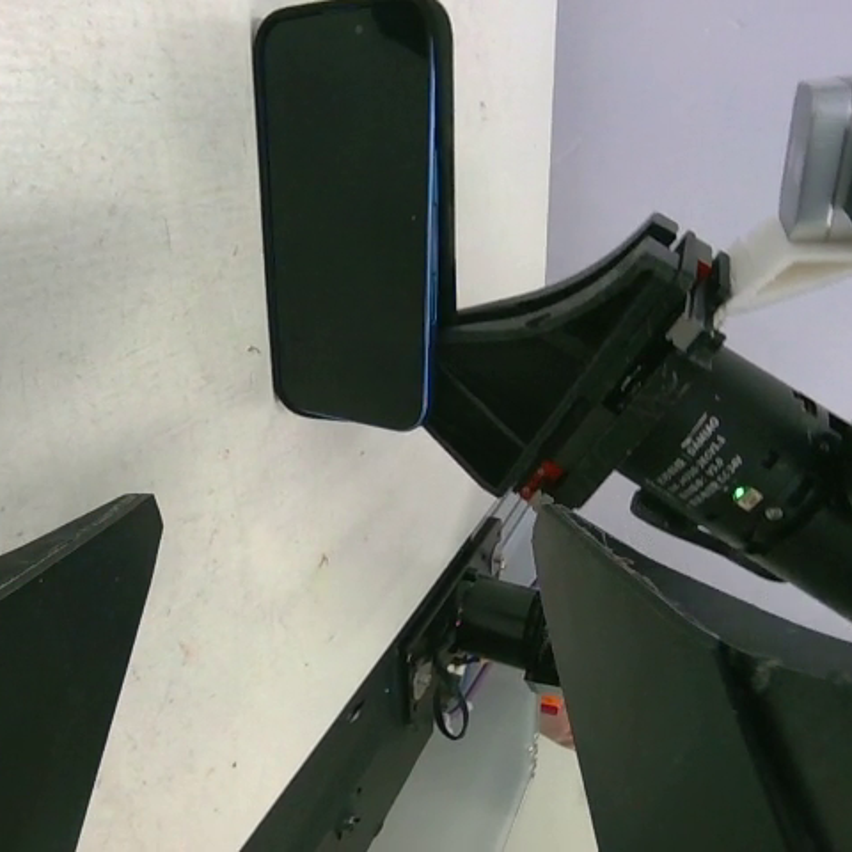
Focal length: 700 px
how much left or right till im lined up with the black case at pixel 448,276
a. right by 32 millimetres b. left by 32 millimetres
a.
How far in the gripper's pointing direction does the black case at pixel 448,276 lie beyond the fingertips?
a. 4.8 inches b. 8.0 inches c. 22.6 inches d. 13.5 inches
a.
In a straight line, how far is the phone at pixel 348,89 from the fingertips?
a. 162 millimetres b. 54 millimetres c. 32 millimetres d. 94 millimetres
a.
